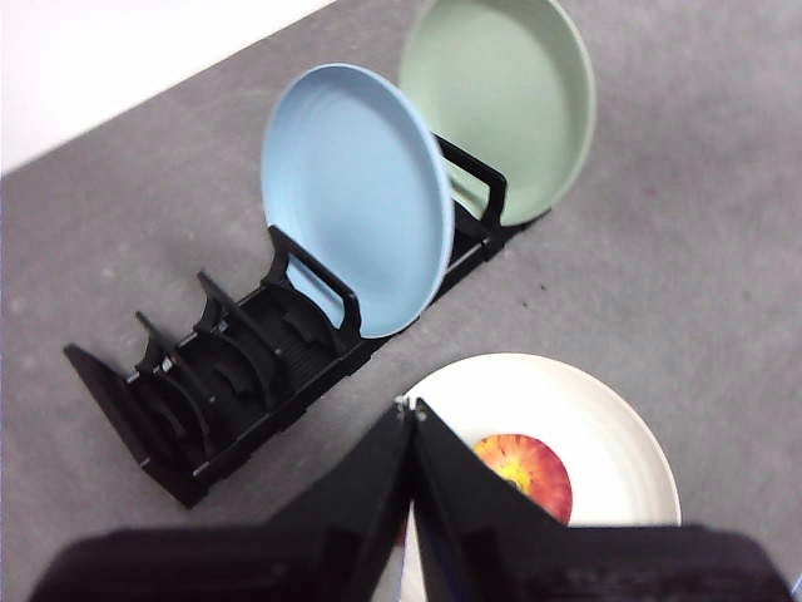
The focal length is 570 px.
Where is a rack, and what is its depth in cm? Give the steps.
Pixel: (207, 395)
Endpoints: (119, 434), (328, 271)
Apparent size = √((328 - 119)² + (434 - 271)²) = 265 px
Real size ≈ 17.4 cm
Depth = focal length · real size / apparent size = 570 · 17.4 / 265 = 37.4 cm
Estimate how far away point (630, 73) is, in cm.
67.3
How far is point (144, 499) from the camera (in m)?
0.411
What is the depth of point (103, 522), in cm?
40.2
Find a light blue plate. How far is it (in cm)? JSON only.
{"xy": [355, 181], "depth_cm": 44.5}
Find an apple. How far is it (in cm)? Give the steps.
Pixel: (519, 458)
Endpoints: (492, 437), (572, 498)
Apparent size = √((572 - 492)² + (498 - 437)²) = 101 px
Real size ≈ 5.7 cm
Depth = focal length · real size / apparent size = 570 · 5.7 / 101 = 32.2 cm
